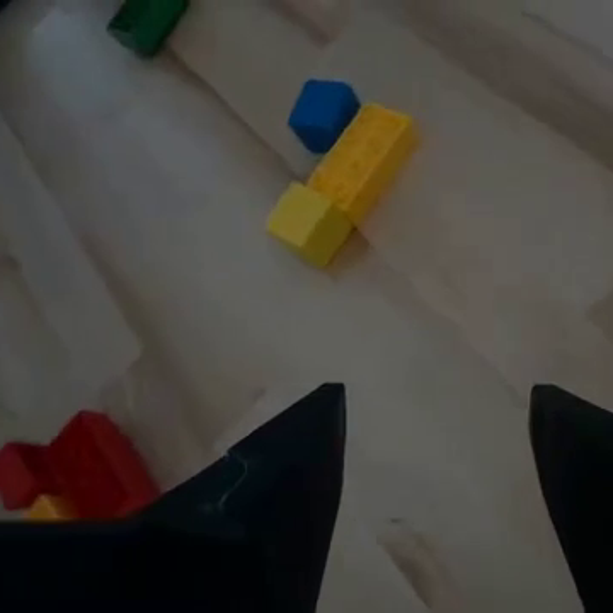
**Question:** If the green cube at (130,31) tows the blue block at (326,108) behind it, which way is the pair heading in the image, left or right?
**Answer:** Left

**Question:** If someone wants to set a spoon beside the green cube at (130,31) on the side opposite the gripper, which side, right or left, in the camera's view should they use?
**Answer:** Left

